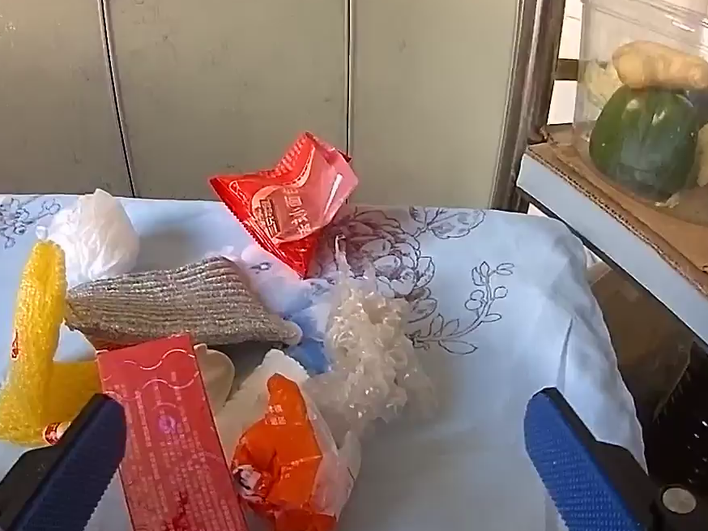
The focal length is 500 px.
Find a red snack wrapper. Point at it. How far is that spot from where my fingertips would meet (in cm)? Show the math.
Where the fingertips would meet: at (325, 398), depth ≈ 12.9 cm
Red snack wrapper: at (284, 203), depth ≈ 31.9 cm
Ahead = object depth - fingertip depth = 31.9 - 12.9 = 19.0 cm
Right of the fingertips ≈ -2.5 cm
Down from the fingertips ≈ -7.3 cm
Total distance = sqrt(ahead^2 + right^2 + down^2) = sqrt(19.0^2 + (-2.5)^2 + (-7.3)^2) = 20.5 cm
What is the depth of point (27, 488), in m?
0.07
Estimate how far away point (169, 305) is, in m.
0.27
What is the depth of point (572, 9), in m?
0.71
